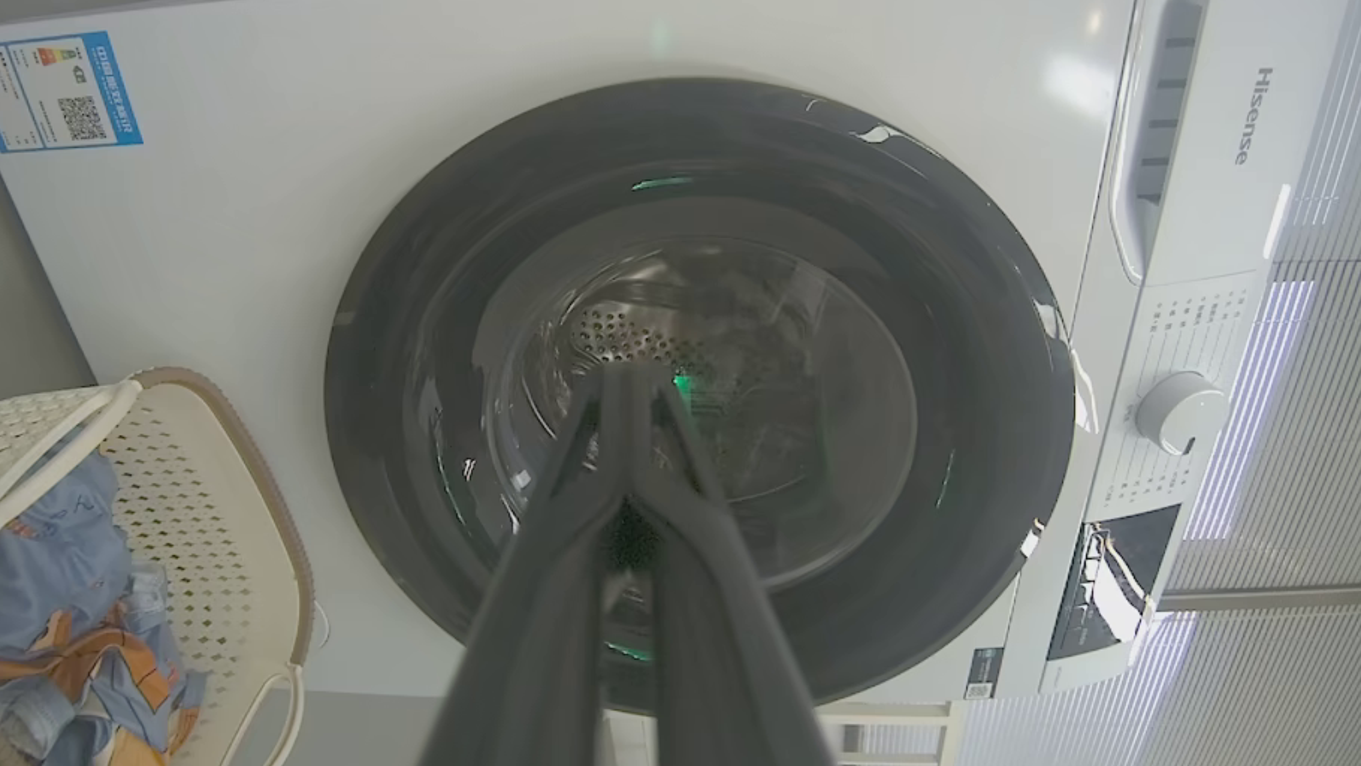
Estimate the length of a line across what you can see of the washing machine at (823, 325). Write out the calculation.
Real span: about 78.6 cm
Endpoints: (88, 360), (1258, 305)
Span in the image = sqrt((1258 - 88)^2 + (360 - 305)^2) = 1171 px
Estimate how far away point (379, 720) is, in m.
0.951
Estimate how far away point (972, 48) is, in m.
0.398
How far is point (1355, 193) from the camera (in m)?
1.325
